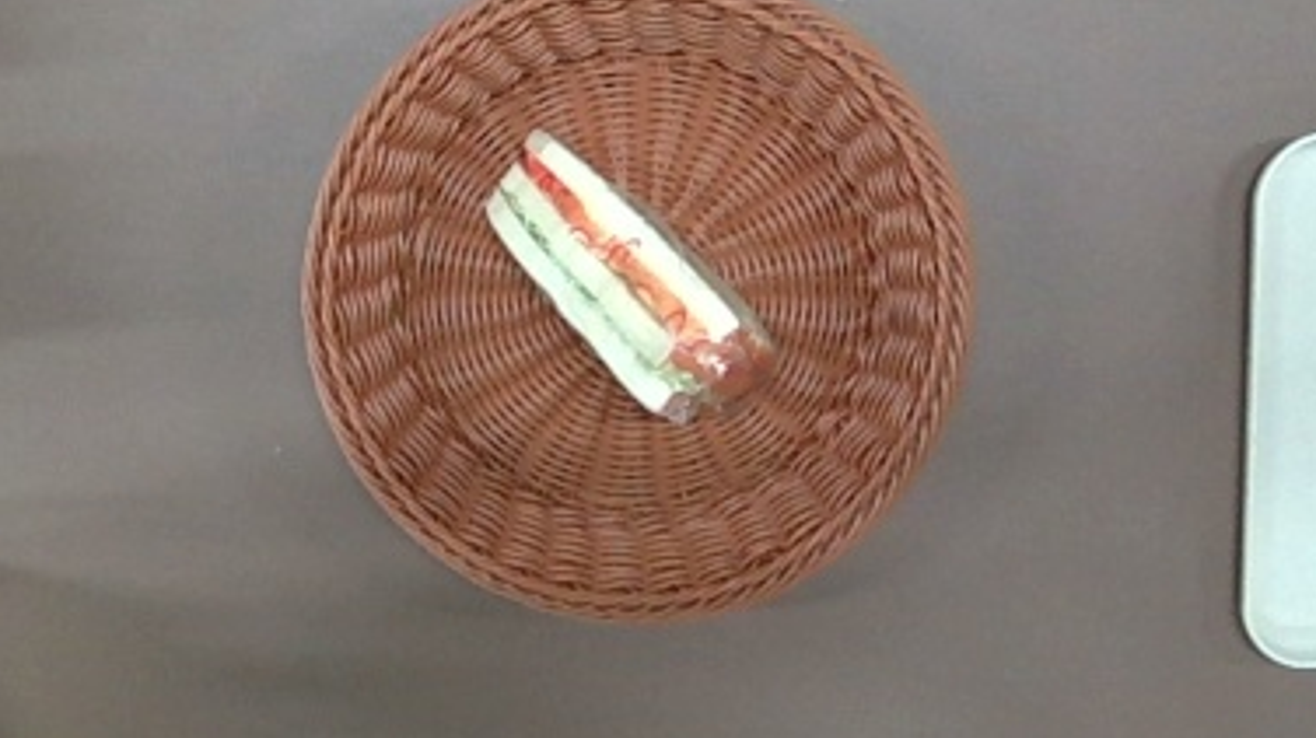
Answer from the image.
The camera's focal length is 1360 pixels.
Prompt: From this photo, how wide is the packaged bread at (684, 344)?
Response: 56 mm

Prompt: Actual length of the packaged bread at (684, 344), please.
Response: 133 mm

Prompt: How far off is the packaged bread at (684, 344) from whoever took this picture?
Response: 535 mm

